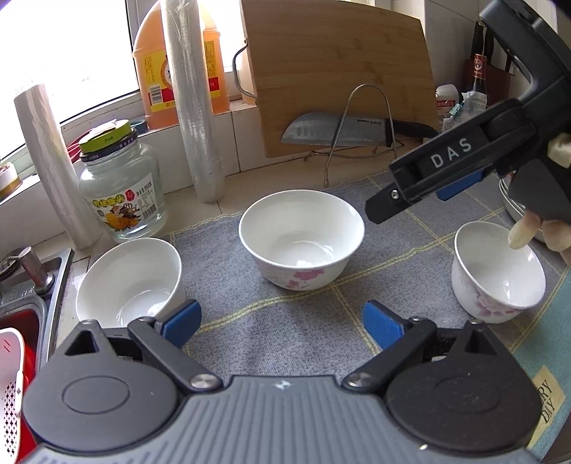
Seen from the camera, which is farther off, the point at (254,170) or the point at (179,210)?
point at (254,170)
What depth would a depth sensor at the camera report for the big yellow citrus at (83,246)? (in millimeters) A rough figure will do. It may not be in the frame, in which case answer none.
none
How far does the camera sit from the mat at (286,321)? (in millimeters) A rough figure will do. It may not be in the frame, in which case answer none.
218
